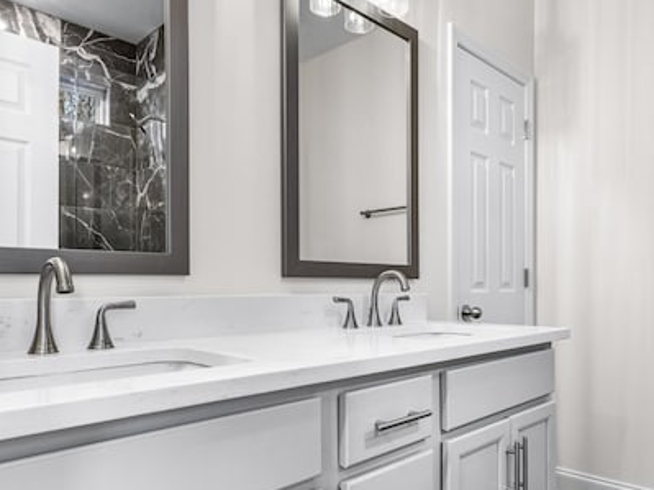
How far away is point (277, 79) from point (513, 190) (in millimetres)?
1411

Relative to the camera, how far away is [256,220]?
1487mm

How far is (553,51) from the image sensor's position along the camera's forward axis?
2630 millimetres

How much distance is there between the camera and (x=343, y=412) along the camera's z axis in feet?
3.01

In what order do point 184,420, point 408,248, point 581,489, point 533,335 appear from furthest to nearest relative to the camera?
point 581,489 > point 408,248 > point 533,335 > point 184,420

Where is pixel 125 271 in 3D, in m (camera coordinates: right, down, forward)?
(-0.45, 0.06, 1.22)

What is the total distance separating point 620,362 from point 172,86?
215cm

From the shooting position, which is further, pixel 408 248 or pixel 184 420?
pixel 408 248

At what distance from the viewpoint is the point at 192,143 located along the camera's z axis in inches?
53.7

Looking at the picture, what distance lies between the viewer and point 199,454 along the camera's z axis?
712mm

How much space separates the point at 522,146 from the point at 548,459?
5.22ft

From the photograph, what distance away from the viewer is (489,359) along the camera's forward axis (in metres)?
1.29

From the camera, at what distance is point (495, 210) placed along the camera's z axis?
2.36 metres

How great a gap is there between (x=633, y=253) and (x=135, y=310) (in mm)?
2093

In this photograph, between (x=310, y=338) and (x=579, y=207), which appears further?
(x=579, y=207)

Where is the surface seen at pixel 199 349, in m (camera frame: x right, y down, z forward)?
(-0.25, 0.21, 1.08)

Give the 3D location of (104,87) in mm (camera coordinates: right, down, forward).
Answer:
(-492, -348, 1240)

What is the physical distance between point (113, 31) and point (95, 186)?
36 centimetres

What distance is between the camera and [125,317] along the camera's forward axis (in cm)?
117

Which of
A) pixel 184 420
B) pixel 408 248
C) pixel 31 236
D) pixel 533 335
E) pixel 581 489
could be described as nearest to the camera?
pixel 184 420

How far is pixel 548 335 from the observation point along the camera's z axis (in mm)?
1462

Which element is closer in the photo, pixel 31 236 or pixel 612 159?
pixel 31 236

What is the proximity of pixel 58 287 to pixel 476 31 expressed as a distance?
2033mm
